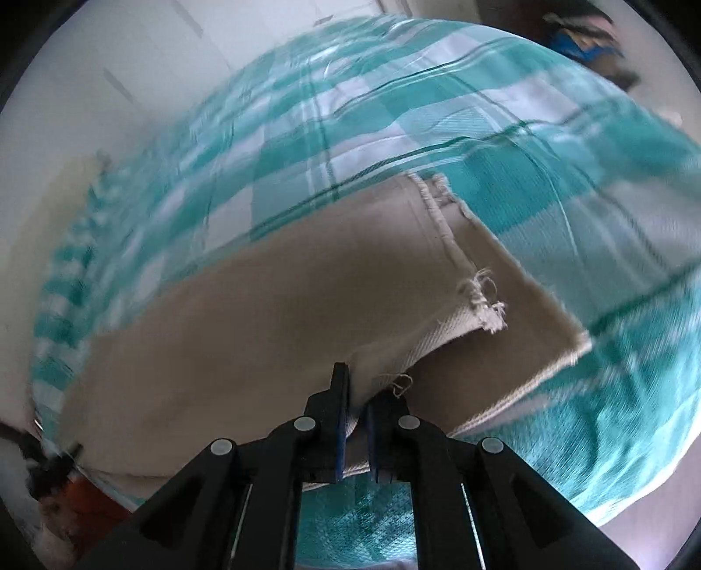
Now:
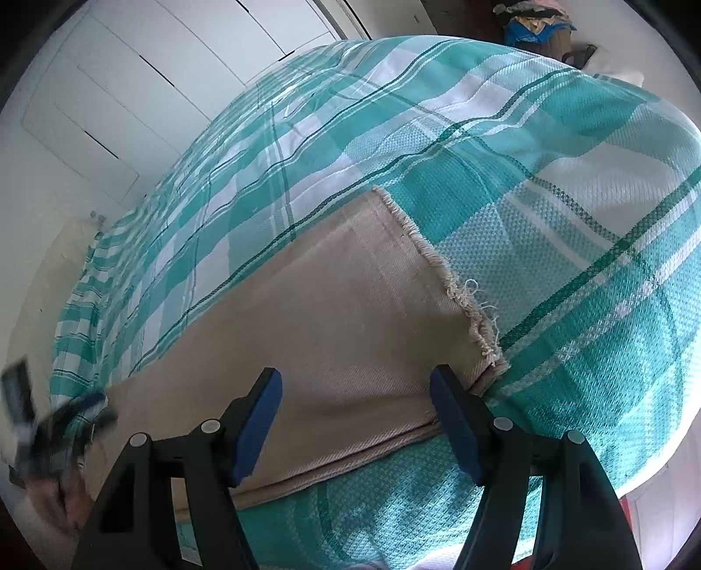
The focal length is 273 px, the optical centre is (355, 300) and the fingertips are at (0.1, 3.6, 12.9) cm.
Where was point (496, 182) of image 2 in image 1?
[564, 185]
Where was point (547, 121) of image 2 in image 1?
[609, 143]
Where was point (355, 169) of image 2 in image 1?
[410, 139]
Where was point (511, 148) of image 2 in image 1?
[576, 159]
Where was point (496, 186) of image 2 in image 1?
[564, 188]
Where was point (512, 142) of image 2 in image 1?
[577, 154]
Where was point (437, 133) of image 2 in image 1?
[501, 126]
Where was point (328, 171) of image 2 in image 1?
[379, 136]
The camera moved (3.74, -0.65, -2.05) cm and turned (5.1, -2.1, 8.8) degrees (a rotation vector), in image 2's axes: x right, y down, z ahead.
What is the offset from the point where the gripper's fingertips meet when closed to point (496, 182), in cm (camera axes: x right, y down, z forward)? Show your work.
Match in image 1: (564, 185)
Lens distortion: too large to triangulate
Estimated depth: about 15.2 cm
Right of the camera: about 9.4 cm
Down from the camera: about -7.9 cm
From the fingertips = (right, down, depth) - fingertips = (9.4, -7.9, 15.2) - (0.1, 3.6, 12.9) = (9.3, -11.5, 2.3) cm
Between the fingers? no
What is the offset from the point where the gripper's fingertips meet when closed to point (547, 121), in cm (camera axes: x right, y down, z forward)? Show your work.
Match in image 1: (609, 143)
Lens distortion: too large to triangulate
Estimated depth: about 14.7 cm
Right of the camera: about 16.1 cm
Down from the camera: about -15.0 cm
From the fingertips = (right, down, depth) - fingertips = (16.1, -15.0, 14.7) - (0.1, 3.6, 12.9) = (16.0, -18.6, 1.8) cm
Between the fingers? no
